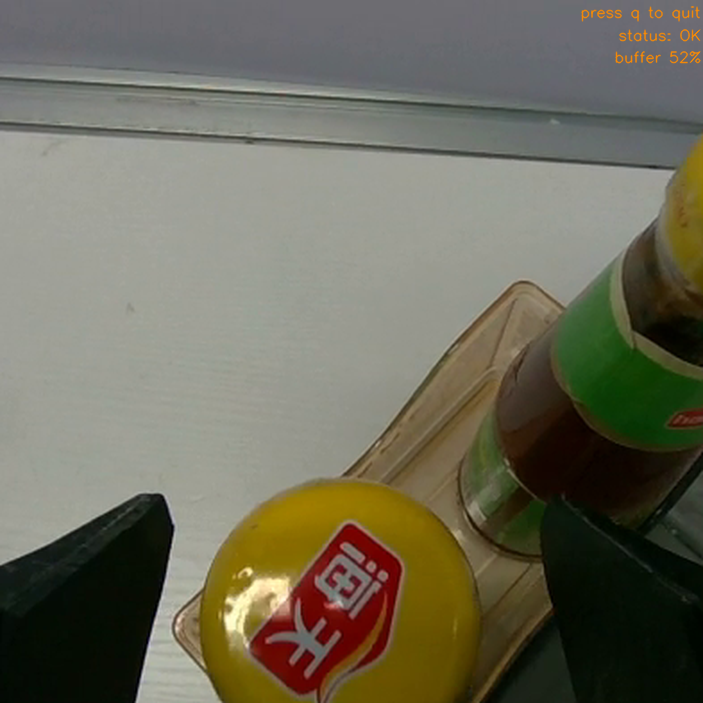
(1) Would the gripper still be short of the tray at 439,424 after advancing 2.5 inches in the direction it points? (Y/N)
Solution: Y.
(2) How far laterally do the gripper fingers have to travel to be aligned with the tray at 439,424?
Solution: 1.3 inches to the right.
